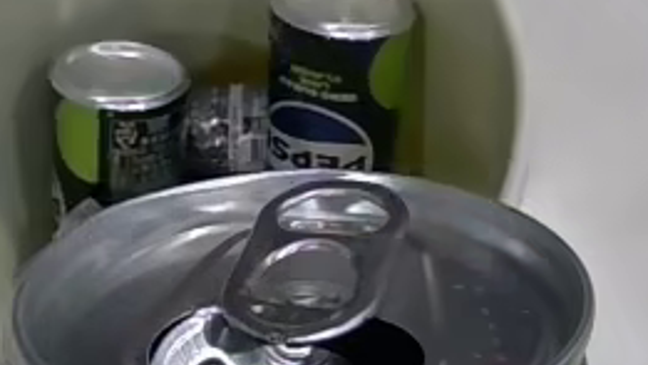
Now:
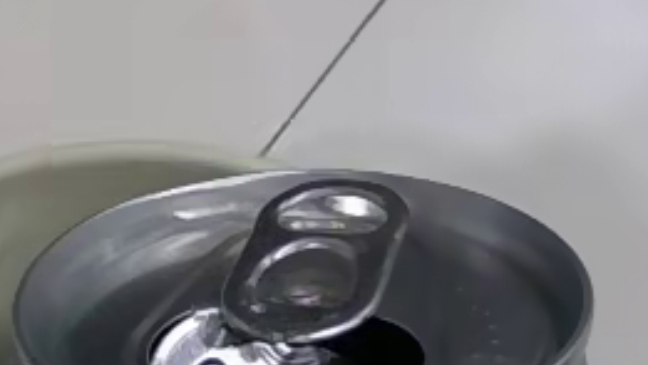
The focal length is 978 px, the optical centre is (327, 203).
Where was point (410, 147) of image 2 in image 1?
out of view
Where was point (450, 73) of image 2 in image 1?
out of view
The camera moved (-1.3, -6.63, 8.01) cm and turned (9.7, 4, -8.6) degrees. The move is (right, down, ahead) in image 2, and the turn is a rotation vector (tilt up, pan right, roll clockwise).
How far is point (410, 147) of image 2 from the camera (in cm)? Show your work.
In image 1: out of view, so can't triangulate
Depth by eye: about 53.5 cm
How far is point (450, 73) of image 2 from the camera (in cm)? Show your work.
In image 1: out of view, so can't triangulate
Depth by eye: about 56.0 cm
